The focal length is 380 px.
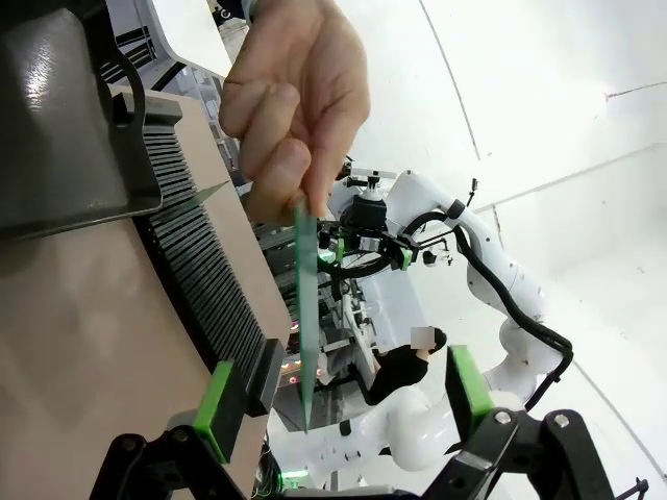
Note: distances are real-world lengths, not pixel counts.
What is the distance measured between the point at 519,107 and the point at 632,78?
6.115ft

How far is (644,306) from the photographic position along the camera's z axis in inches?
123.50

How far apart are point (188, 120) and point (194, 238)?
0.990 ft

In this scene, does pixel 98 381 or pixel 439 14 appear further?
pixel 439 14

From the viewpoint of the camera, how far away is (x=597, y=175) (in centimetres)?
394.9

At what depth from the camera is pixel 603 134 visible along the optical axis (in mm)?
3744

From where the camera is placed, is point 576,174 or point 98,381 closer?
point 98,381

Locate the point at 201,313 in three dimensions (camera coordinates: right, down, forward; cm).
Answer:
(-17.8, 7.8, 48.5)

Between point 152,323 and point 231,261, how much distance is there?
28.8 centimetres

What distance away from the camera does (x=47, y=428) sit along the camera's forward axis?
0.21 m

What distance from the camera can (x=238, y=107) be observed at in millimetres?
196

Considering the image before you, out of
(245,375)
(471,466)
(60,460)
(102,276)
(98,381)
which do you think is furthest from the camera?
(245,375)

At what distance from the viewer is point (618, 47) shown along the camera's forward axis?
3246 mm

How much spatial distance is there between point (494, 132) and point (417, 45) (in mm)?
1311

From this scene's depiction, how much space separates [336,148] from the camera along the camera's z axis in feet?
0.69

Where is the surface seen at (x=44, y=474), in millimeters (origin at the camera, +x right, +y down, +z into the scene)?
(-211, 160, 182)

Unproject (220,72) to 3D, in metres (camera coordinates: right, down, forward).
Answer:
(-0.362, -0.585, 1.075)

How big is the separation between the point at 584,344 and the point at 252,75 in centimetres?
411.4

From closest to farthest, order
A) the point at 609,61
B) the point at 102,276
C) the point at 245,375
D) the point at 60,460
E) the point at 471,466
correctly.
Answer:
the point at 471,466 < the point at 60,460 < the point at 102,276 < the point at 245,375 < the point at 609,61

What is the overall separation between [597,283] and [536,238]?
3.311ft

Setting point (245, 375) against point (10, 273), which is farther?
point (245, 375)

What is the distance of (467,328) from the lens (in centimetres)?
453.7

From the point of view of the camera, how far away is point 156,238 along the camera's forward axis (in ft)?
1.44
